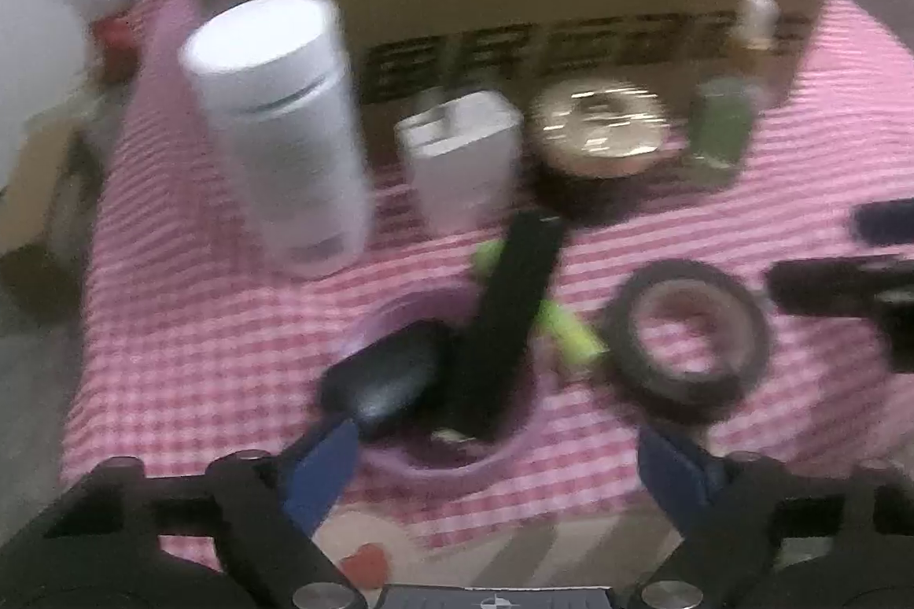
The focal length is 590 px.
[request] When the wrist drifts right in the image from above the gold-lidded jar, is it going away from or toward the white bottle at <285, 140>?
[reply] Away from
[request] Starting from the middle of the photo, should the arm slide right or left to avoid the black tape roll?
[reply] Left
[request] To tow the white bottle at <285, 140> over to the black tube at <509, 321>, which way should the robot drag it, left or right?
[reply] Right
